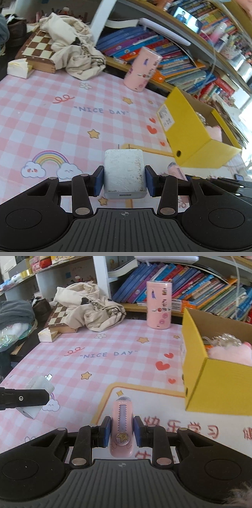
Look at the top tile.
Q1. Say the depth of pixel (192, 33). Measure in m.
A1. 0.461 m

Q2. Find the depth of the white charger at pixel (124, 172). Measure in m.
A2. 0.131 m

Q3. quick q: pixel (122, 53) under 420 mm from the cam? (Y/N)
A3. N

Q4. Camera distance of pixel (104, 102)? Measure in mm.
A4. 400 mm

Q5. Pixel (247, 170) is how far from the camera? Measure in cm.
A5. 50.6 cm

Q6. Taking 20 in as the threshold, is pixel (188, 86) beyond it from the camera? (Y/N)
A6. Y

